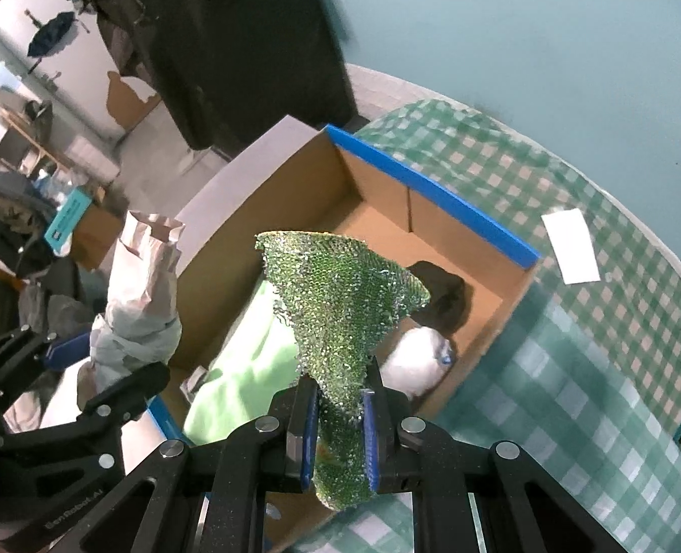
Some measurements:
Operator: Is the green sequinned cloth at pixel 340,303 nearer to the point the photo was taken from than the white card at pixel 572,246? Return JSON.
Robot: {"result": true}
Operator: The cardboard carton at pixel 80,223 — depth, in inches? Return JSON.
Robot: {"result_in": 50.2}
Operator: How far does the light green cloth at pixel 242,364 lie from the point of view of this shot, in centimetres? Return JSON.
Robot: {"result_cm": 26.7}
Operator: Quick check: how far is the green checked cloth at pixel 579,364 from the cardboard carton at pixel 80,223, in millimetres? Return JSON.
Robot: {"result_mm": 2035}
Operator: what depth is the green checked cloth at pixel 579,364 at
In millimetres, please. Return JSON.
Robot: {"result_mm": 245}
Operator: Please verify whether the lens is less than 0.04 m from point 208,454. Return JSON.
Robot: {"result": false}
